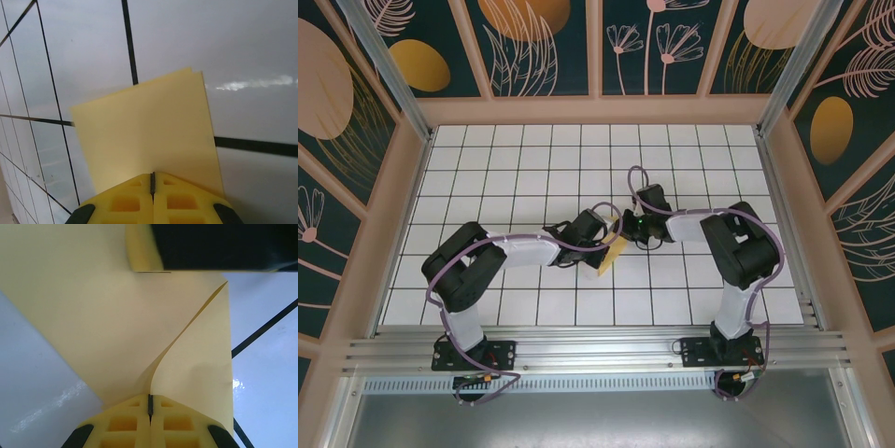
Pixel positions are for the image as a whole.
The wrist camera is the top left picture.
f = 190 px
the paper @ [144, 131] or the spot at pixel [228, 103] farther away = paper @ [144, 131]
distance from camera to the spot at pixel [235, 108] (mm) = 61
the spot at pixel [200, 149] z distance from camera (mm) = 73
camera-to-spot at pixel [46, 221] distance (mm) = 281
